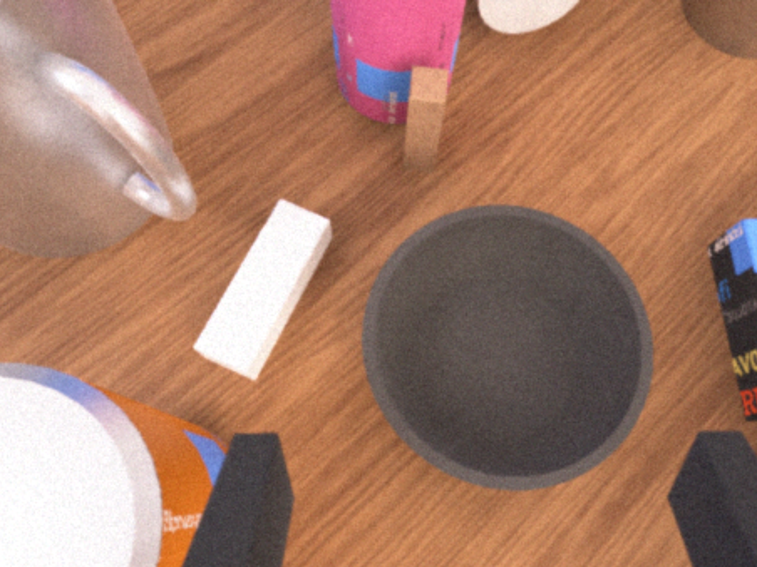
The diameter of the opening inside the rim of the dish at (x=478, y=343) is 9.6 centimeters.
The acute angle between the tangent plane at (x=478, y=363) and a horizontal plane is 0°.
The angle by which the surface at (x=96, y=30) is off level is 89°.
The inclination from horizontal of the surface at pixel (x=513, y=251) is 63°.
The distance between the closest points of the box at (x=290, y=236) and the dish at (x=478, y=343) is 3.5 centimeters.
